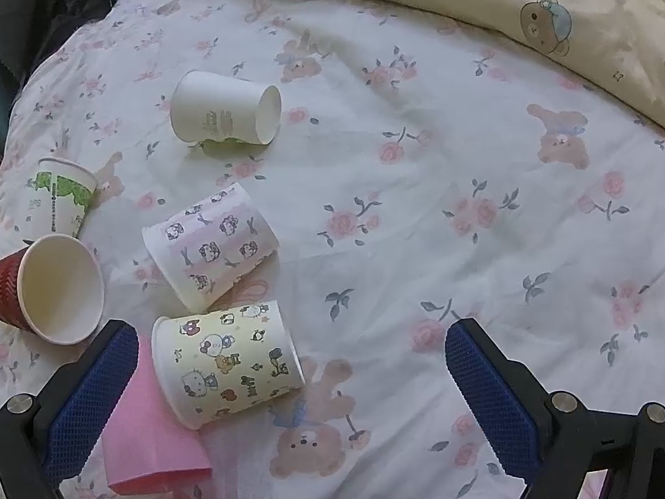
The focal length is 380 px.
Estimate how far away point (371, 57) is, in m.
0.330
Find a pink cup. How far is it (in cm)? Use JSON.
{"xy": [150, 455], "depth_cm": 16.0}
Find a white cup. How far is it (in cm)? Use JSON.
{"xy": [208, 106], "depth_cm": 30.5}
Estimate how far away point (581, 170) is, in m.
0.212
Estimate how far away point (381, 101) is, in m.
0.314
